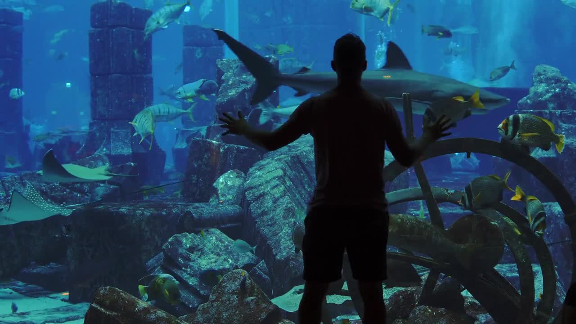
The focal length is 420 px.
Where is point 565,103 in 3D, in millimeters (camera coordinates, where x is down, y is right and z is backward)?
(-1380, 6521, -9891)

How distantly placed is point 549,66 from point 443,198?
32.0 feet

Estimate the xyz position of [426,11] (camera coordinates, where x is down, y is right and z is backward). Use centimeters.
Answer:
(-2430, 2248, -6812)

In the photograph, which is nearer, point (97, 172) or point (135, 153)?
point (97, 172)

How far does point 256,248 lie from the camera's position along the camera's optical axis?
630 cm

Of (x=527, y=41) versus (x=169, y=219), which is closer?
(x=169, y=219)

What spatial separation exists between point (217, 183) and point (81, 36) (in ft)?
271

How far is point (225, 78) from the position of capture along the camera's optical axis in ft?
32.4

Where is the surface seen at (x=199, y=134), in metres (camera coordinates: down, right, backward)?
(-0.99, -3.22, -15.26)

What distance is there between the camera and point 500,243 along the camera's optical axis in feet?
8.94

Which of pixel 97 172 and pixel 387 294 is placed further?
pixel 97 172

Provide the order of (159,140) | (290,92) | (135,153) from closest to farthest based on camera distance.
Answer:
1. (135,153)
2. (290,92)
3. (159,140)

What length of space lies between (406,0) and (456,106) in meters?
61.8

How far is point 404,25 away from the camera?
67.3 metres

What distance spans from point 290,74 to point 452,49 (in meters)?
14.0

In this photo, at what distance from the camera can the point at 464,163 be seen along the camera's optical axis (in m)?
18.7

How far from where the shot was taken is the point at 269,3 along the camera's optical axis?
111 feet

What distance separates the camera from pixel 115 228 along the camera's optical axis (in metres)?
6.18

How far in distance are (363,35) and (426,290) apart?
41.6 meters

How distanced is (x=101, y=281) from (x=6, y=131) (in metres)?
17.9

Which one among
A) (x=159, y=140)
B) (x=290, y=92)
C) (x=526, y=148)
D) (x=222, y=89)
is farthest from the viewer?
(x=159, y=140)

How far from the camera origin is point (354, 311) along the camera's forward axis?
4.66 metres

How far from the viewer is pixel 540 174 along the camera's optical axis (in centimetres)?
276
